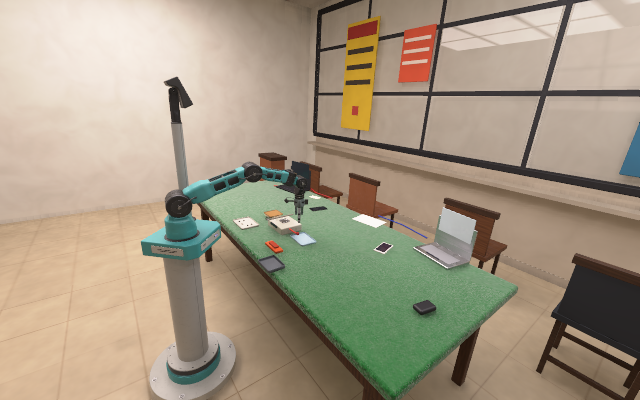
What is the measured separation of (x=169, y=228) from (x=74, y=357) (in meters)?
1.241

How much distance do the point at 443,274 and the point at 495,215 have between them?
97.1 centimetres

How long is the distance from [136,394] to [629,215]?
360.4 cm

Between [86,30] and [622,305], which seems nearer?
[622,305]

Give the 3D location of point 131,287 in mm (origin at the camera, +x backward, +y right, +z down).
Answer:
(-2394, -1628, 756)

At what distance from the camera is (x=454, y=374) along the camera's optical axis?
1679 millimetres

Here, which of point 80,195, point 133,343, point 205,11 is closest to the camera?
point 133,343

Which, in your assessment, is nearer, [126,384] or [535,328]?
[126,384]

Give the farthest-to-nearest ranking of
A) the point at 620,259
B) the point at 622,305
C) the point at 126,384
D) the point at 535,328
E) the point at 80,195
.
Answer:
the point at 80,195 > the point at 620,259 > the point at 535,328 > the point at 126,384 > the point at 622,305

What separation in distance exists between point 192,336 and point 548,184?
323.7 centimetres

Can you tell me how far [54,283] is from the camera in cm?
239.6

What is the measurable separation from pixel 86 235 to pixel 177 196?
9.387ft

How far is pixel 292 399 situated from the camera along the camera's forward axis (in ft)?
5.087

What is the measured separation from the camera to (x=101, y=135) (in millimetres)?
3742

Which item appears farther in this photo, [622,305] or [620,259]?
[620,259]

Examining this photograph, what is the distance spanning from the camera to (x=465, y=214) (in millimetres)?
2303

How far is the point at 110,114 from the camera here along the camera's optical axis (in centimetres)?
373.6

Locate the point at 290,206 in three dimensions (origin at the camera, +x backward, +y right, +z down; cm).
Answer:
(-235.7, -25.1, 5.5)

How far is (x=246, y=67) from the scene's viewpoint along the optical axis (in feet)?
15.158

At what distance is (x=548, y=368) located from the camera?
1.821 meters

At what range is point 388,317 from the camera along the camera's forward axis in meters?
1.155

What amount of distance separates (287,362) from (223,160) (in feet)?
12.496

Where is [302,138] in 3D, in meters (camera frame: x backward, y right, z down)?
(-5.676, -0.358, -1.259)
